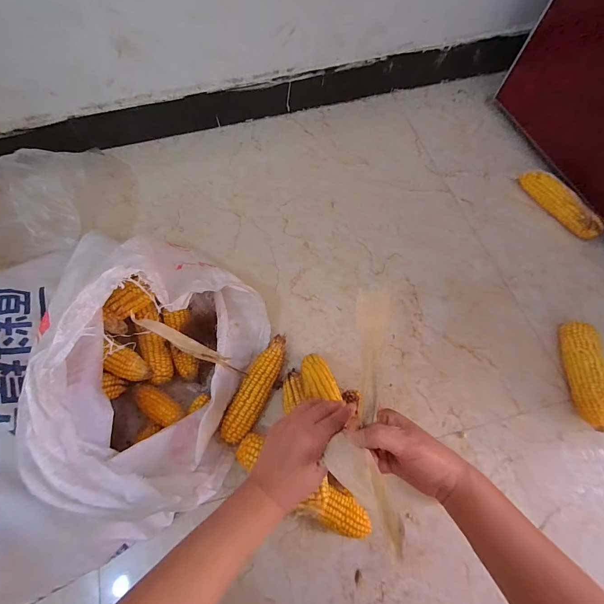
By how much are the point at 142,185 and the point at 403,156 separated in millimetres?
626

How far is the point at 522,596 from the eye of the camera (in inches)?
13.27

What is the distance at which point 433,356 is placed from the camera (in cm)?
66.5

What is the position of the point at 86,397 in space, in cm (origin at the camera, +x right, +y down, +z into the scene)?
(-29.5, 12.6, 45.8)

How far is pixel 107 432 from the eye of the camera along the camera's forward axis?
18.59 inches

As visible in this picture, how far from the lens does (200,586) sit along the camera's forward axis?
0.30 meters

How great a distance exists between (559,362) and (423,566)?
0.41 m

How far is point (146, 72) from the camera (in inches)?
26.18

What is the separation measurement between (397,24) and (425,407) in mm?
823

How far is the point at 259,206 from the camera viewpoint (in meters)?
0.75

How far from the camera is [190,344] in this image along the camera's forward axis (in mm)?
520

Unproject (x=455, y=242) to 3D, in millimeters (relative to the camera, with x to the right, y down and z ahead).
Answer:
(310, -129, 741)

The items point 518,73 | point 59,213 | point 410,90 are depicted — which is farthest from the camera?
point 410,90

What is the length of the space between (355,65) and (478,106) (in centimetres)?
34.2

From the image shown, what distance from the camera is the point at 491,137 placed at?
85.9 centimetres

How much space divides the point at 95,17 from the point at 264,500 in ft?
2.65

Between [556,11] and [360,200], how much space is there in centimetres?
51.9

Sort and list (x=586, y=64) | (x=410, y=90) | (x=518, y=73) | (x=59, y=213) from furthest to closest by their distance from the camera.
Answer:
(x=410, y=90) > (x=518, y=73) > (x=586, y=64) > (x=59, y=213)

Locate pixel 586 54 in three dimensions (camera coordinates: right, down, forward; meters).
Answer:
(0.544, -0.483, 0.678)

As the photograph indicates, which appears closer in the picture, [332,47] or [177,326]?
[177,326]

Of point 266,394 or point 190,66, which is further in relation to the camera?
point 190,66

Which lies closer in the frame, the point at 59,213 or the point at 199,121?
the point at 59,213

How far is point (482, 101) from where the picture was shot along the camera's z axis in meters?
0.90
